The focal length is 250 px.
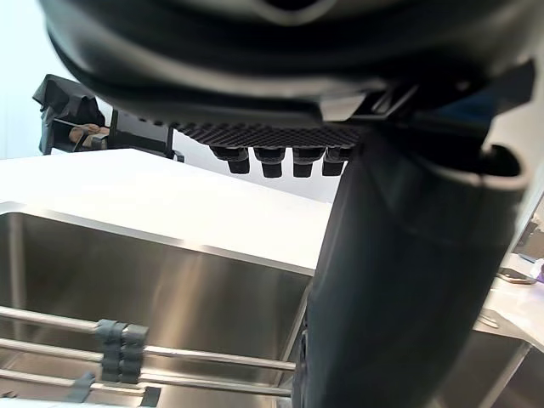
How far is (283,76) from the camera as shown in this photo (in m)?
0.04

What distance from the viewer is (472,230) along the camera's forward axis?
0.04 meters

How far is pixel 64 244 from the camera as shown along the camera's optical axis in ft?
0.92

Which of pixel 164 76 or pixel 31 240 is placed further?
pixel 31 240

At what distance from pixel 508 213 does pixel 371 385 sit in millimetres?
48

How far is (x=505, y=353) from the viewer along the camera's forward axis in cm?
34.3

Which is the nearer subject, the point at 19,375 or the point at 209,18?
the point at 209,18

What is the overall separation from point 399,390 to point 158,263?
0.952 ft

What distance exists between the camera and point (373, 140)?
52 mm

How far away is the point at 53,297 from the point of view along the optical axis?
0.28 m

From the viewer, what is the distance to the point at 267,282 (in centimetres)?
31.4

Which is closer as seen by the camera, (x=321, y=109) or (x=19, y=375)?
(x=321, y=109)

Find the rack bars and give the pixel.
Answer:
[188,355]

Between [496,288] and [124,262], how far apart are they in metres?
0.81

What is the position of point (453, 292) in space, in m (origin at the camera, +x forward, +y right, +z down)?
(0.049, 0.033, 0.015)

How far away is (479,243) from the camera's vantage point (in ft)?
0.15

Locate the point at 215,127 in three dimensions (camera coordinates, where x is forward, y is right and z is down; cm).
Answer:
(6.2, -1.7, -2.2)

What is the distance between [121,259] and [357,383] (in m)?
0.30
